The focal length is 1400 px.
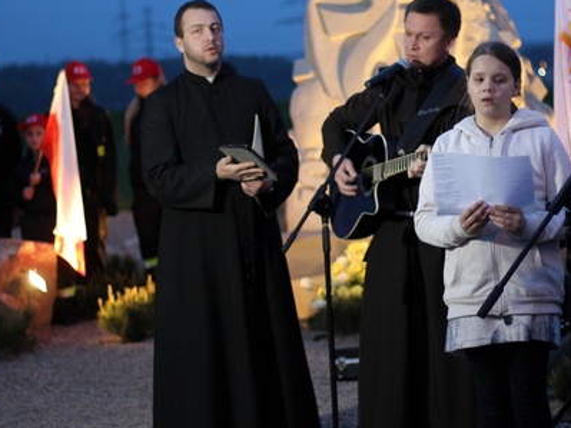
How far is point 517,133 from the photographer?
201 inches

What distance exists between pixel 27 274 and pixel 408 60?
6.56 metres

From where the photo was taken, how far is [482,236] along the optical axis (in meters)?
5.02

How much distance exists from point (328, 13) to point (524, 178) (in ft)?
27.6

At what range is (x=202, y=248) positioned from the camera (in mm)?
6583

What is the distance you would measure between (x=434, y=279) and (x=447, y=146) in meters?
1.31

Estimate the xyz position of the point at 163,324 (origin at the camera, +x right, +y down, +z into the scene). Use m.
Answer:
(-0.57, 0.52, 6.60)

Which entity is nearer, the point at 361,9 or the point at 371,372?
the point at 371,372

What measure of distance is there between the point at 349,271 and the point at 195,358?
5.64 metres

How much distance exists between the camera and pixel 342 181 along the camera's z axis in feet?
20.4

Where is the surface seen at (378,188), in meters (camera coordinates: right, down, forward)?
(0.42, -0.12, 6.26)

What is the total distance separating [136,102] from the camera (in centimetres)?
1334

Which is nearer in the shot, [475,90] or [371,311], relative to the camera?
[475,90]

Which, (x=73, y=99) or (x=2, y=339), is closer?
(x=2, y=339)

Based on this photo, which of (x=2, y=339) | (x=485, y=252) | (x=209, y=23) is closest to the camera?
(x=485, y=252)

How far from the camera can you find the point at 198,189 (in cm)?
644

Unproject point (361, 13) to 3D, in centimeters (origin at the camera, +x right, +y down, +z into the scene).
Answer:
(70, -185, 1290)

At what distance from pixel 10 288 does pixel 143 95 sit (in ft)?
7.13

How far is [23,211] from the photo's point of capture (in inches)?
518

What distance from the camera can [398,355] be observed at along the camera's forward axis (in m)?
6.48

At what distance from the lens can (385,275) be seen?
21.4 feet

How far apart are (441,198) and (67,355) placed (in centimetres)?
682

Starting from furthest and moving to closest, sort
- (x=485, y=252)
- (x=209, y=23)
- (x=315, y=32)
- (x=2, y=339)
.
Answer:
(x=315, y=32), (x=2, y=339), (x=209, y=23), (x=485, y=252)
